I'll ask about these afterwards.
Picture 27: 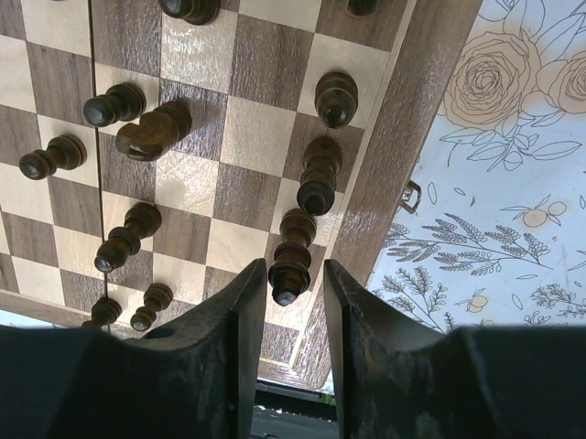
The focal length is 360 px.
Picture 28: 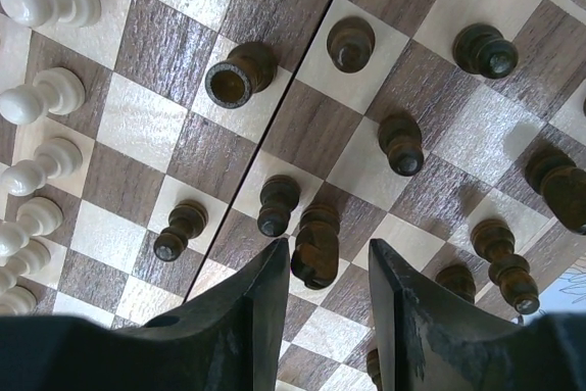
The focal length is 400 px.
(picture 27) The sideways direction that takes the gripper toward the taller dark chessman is left.
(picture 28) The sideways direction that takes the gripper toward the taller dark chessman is right.
